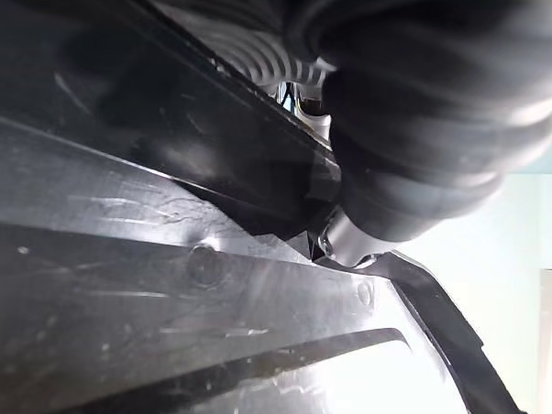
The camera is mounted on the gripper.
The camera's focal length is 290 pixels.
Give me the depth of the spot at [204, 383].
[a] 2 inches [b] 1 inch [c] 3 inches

[c]

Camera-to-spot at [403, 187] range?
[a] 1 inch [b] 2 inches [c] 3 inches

[c]

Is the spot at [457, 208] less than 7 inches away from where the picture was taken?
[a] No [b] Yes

[b]

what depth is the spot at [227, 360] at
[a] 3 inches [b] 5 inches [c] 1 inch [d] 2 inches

[a]

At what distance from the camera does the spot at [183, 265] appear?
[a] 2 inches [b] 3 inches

[b]

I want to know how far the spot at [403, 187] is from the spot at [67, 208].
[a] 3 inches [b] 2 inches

[a]

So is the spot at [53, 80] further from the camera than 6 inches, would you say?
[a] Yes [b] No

[b]

